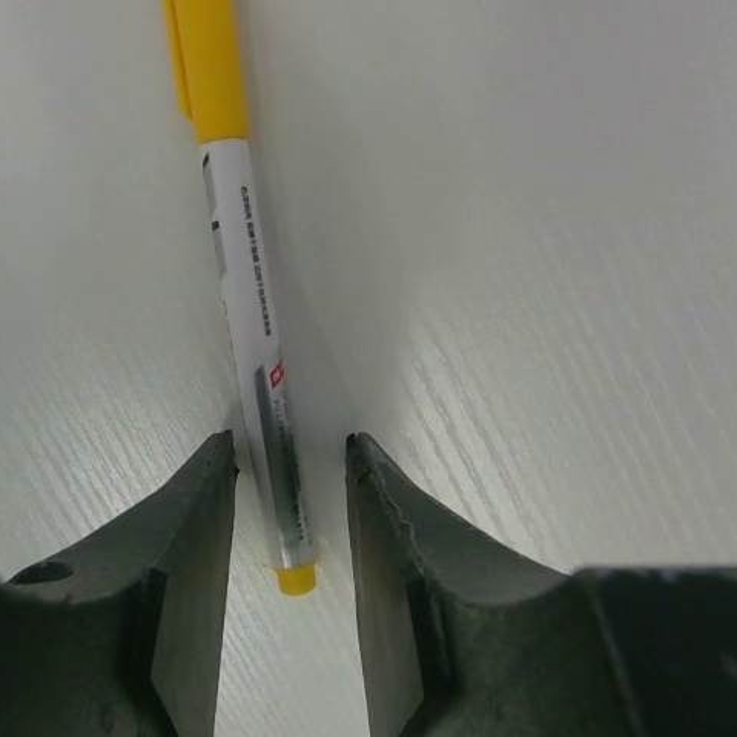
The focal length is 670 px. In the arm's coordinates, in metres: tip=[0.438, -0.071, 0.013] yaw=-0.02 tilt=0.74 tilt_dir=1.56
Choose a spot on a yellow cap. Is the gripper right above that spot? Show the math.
Yellow cap: at (226, 111)
Spot straight below the gripper: (290, 445)
Offset right in the picture: about -0.013 m
Offset up in the picture: about 0.071 m
Picture right, in the arm's axes = (cos(yaw), sin(yaw)) = (cos(-0.02), sin(-0.02)) = (1.000, -0.020)
Picture up, in the arm's axes = (-sin(yaw), cos(yaw)) = (0.020, 1.000)
Move = offset right * picture right + offset up * picture up = -0.013 * (1.000, -0.020) + 0.071 * (0.020, 1.000) = (-0.012, 0.071) m
Target = tip + move = (0.438, -0.071) + (-0.012, 0.071) = (0.426, 0.000) m
Distance to move = sqrt((-0.012)^2 + 0.071^2) = 0.072 m
Lined up (within 0.02 m)? 0.072 >= 0.02, so no
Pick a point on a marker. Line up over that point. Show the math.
Marker: at (212, 62)
Spot straight below the gripper: (290, 445)
Offset right in the picture: about -0.016 m
Offset up in the picture: about 0.081 m
Picture right, in the arm's axes = (cos(yaw), sin(yaw)) = (cos(-0.02), sin(-0.02)) = (1.000, -0.020)
Picture up, in the arm's axes = (-sin(yaw), cos(yaw)) = (0.020, 1.000)
Move = offset right * picture right + offset up * picture up = -0.016 * (1.000, -0.020) + 0.081 * (0.020, 1.000) = (-0.014, 0.081) m
Target = tip + move = (0.438, -0.071) + (-0.014, 0.081) = (0.424, 0.010) m
Distance to move = sqrt((-0.014)^2 + 0.081^2) = 0.082 m
Lined up already (within 0.02 m)? 0.082 >= 0.02, so no
